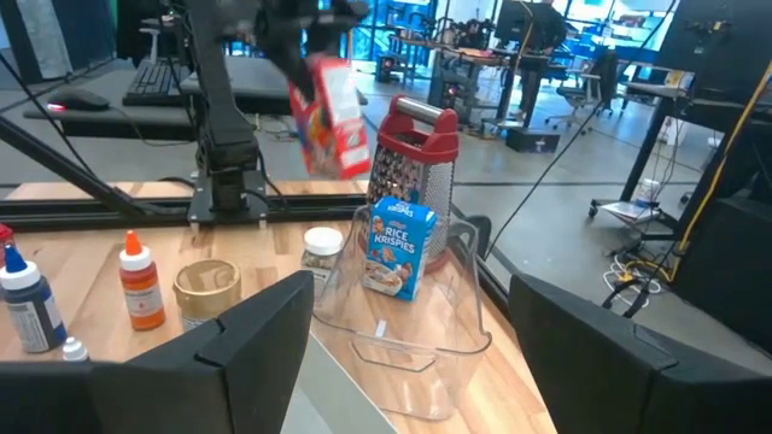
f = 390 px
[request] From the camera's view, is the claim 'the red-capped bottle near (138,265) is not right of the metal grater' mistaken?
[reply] no
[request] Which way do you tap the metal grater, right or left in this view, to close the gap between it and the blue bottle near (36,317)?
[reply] left
